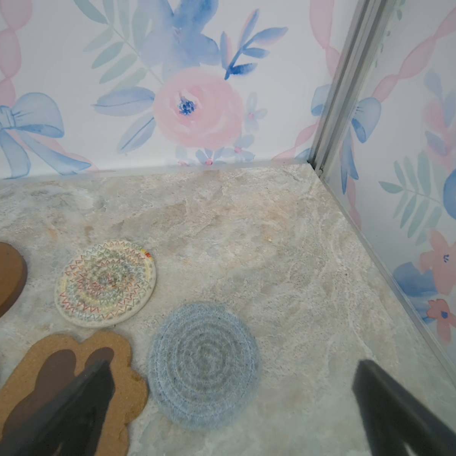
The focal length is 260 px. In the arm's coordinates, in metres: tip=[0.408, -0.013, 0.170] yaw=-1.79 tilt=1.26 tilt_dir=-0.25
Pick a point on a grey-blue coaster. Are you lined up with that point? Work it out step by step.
Grey-blue coaster: pixel (203, 353)
Going straight down, the gripper lands at: (214, 444)
Error right in the image ≈ -0.014 m
Error up in the image ≈ 0.063 m
Image right, in the arm's axes = (cos(yaw), sin(yaw)) = (cos(-1.79), sin(-1.79)) = (-0.217, -0.976)
Image up, in the arm's axes = (-sin(yaw), cos(yaw)) = (0.976, -0.217)
Move = error right · image right + error up · image up = -0.014 · (-0.217, -0.976) + 0.063 · (0.976, -0.217) = (0.065, 0.000) m
Goal = tip + move = (0.408, -0.013) + (0.065, 0.000) = (0.473, -0.013) m
Distance to move = √(0.065² + 0.000²) = 0.065 m
Lined up (within 0.02 m)? 0.065 ≥ 0.02, so no
